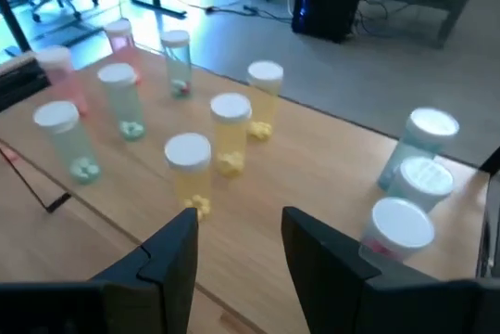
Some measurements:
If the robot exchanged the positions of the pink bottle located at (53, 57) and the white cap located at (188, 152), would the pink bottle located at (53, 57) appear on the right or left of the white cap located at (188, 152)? Right.
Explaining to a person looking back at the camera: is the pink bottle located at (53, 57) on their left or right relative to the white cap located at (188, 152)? Right.
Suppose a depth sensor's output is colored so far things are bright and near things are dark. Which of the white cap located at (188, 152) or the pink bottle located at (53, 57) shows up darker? The white cap.
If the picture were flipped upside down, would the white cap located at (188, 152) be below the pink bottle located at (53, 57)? No.
